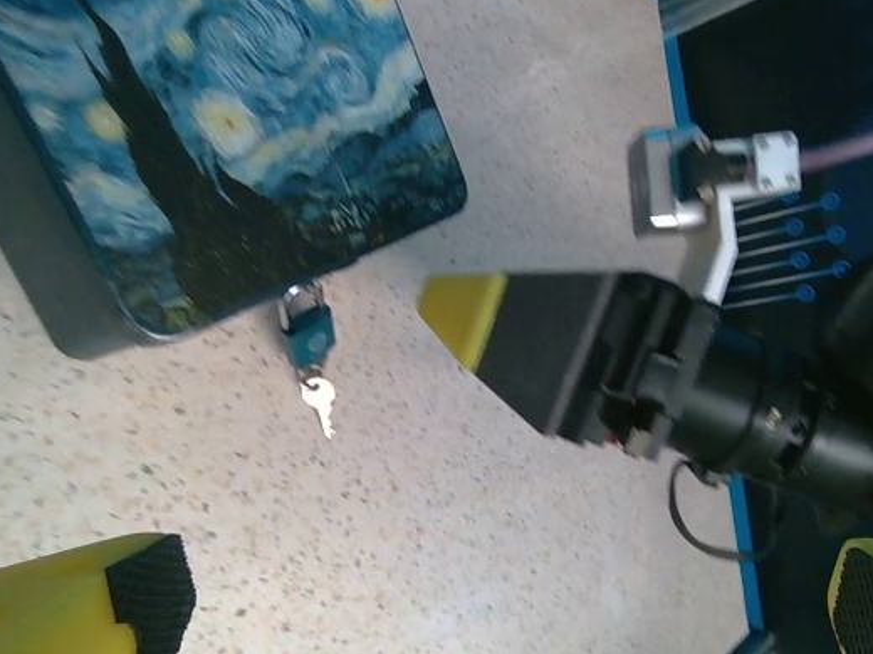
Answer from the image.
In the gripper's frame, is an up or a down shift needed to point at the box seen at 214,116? Up
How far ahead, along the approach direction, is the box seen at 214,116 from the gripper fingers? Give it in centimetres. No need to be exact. 16 centimetres
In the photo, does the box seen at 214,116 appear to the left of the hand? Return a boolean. True
